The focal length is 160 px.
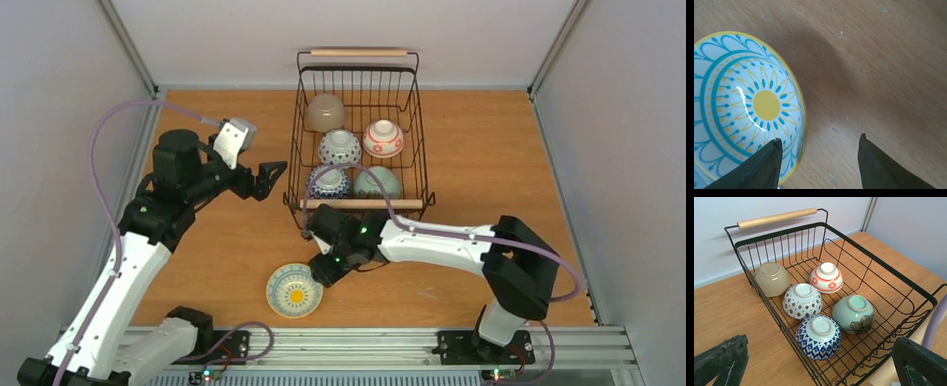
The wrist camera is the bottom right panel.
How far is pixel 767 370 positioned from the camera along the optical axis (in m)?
0.35

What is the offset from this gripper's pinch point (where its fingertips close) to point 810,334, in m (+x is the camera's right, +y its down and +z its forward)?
(-0.020, 0.064, 0.248)

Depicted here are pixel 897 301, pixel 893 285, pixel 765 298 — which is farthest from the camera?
pixel 893 285

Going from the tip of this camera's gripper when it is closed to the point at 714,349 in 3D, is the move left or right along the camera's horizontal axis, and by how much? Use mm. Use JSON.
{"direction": "left", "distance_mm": 49}

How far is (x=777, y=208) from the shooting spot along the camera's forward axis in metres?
0.50

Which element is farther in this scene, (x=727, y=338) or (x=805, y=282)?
(x=805, y=282)

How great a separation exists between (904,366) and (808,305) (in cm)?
33.3

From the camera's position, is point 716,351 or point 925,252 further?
point 925,252

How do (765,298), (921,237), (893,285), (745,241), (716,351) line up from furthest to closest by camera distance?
(921,237)
(893,285)
(745,241)
(765,298)
(716,351)

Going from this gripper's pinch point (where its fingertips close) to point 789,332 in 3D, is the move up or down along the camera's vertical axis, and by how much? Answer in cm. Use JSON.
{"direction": "down", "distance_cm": 3.8}

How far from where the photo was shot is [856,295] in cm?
41.7

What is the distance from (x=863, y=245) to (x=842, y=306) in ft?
1.49

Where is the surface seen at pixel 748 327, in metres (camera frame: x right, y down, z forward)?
(-0.191, 0.100, 0.416)

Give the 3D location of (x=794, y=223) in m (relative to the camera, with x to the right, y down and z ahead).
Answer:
(-0.092, -0.253, 0.586)

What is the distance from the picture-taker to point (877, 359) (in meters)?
0.39

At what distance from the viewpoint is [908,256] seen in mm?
757

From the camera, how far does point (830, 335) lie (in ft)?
1.14

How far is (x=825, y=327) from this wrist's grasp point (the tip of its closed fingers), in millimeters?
264

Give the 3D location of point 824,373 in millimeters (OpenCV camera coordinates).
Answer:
(12, 195, 358)

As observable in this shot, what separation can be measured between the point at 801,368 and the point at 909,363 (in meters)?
0.33

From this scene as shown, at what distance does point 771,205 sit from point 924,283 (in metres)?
0.64

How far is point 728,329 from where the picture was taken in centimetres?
40.5

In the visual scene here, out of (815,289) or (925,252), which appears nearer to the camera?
(815,289)

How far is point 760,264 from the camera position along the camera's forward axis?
584 mm

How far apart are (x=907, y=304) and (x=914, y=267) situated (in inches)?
9.42

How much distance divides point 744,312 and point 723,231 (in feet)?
0.80

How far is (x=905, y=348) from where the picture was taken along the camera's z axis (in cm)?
8.0
